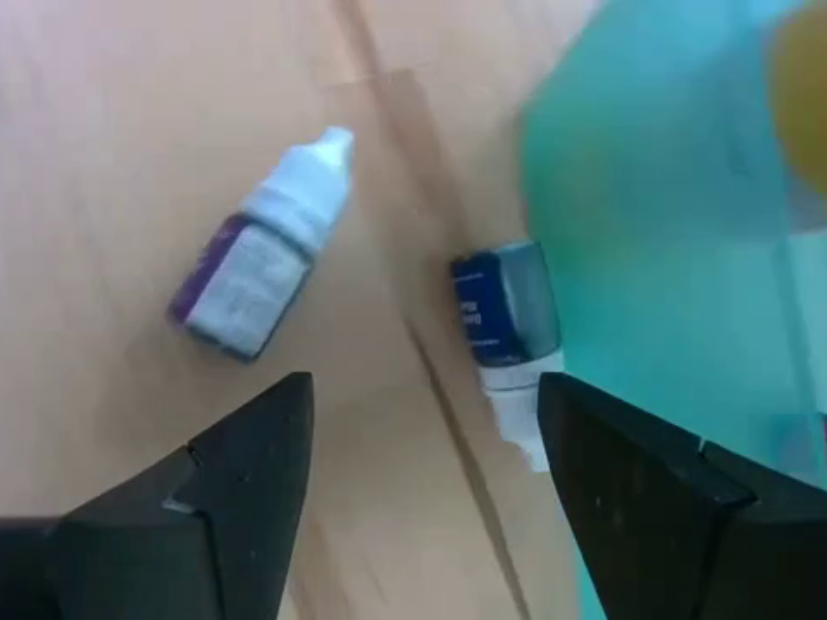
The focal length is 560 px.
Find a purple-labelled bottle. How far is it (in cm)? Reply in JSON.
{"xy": [255, 245], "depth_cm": 10.4}
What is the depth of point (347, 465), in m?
0.12
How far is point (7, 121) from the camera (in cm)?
10.6
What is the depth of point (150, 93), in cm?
11.3
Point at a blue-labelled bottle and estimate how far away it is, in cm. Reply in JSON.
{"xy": [502, 336], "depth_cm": 11.2}
